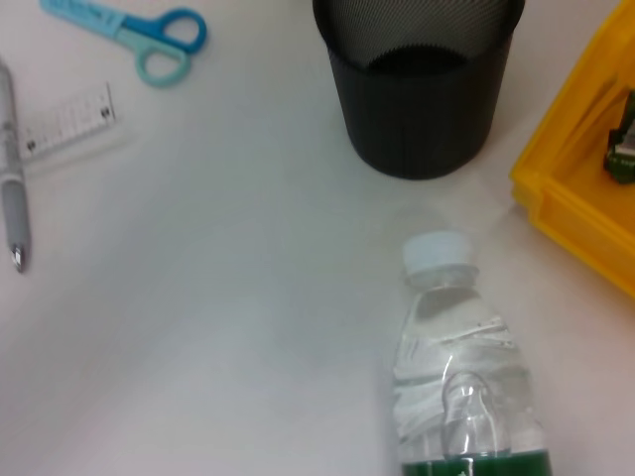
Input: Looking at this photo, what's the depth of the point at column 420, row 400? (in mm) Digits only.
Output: 269
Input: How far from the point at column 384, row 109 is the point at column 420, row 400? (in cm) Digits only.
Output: 13.0
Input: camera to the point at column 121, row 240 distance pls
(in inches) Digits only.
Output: 13.4
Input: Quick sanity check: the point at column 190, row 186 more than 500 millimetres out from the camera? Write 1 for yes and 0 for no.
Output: 0
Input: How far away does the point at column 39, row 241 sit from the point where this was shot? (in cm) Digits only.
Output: 34.7
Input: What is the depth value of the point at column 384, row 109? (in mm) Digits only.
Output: 265
